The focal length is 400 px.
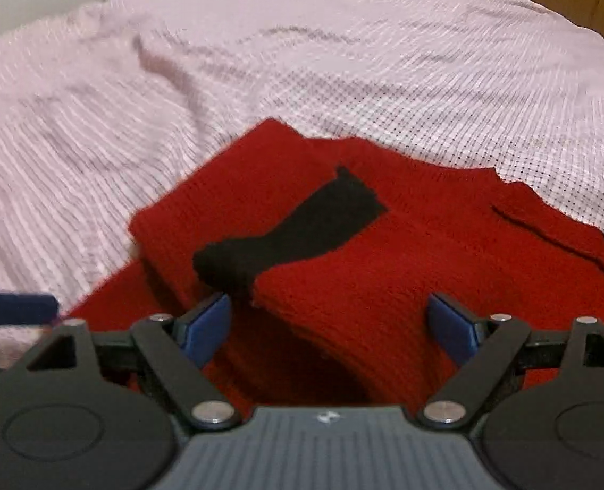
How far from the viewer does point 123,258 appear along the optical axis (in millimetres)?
234

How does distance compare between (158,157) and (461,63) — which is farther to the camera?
(461,63)

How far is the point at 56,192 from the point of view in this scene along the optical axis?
0.272m

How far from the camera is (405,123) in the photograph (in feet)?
1.138

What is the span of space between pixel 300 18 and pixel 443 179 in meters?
0.398

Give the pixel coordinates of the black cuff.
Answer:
(318, 221)

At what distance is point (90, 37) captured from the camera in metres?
0.452

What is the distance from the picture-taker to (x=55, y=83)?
0.378m

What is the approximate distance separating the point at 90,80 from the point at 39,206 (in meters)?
0.202

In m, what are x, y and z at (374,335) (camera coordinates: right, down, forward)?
(0.025, 0.033, 0.137)

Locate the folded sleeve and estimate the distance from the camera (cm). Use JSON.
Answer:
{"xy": [377, 290], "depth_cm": 14.9}

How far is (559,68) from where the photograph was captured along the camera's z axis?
1.739ft

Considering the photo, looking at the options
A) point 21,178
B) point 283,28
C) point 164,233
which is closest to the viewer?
point 164,233

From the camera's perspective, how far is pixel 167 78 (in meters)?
0.373

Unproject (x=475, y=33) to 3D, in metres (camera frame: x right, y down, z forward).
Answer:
(0.310, -0.378, 0.592)

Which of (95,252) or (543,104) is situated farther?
(543,104)

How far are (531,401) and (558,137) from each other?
40.6 centimetres

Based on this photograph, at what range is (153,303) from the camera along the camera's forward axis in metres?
0.189

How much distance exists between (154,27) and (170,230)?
1.345 ft
